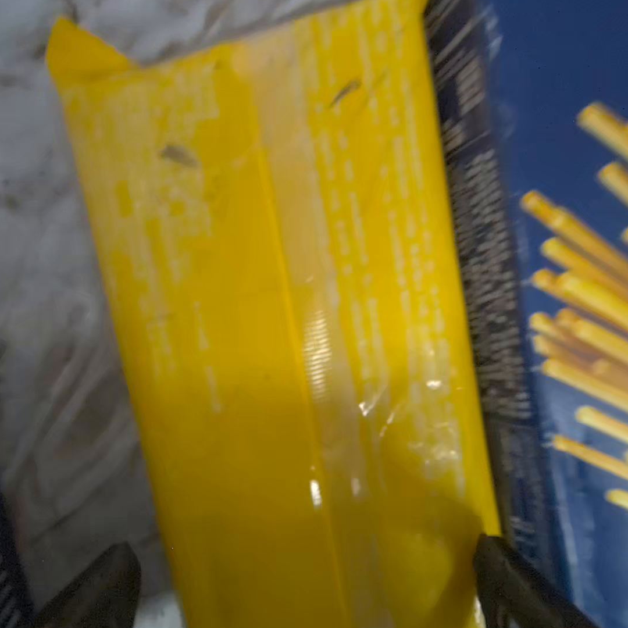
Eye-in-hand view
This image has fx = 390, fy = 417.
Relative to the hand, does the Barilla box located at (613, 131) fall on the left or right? Right
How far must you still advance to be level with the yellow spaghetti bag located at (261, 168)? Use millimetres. About 21 mm
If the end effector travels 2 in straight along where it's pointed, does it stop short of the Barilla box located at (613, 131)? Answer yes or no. No
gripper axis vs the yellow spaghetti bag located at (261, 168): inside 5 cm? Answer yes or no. No
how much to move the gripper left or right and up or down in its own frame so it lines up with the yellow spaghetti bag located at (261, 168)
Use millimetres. 9 mm to the left / 81 mm up
